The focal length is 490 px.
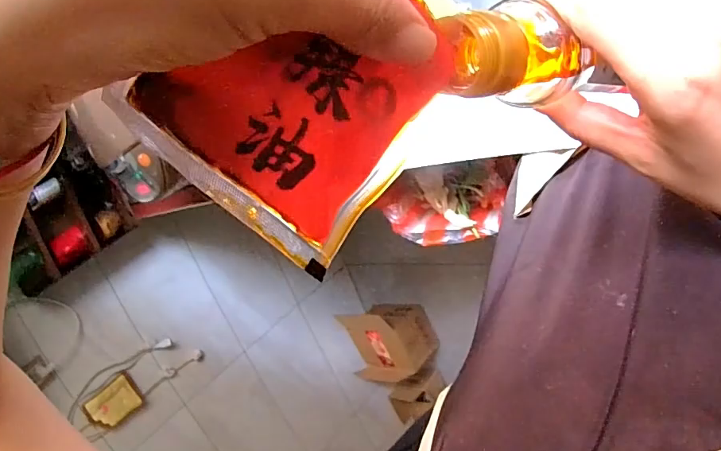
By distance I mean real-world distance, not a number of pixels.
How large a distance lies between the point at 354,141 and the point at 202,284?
4.764ft

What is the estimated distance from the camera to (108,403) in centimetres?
119.2

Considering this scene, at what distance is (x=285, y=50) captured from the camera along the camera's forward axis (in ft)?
0.394

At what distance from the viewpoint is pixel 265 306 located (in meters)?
1.658

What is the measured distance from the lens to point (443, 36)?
141mm

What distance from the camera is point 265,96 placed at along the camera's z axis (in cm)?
11.9

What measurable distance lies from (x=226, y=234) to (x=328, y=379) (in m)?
0.676

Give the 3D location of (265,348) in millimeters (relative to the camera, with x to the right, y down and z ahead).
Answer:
(-331, 413, 1617)

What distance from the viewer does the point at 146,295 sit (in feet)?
4.384

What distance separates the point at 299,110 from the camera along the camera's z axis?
0.414ft

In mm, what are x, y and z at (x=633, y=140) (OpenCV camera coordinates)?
(102, -34, 163)

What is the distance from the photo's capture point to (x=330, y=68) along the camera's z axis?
0.431ft

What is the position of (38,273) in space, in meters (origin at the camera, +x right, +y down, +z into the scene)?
(-0.820, 0.104, 1.038)

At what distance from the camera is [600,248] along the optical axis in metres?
0.256
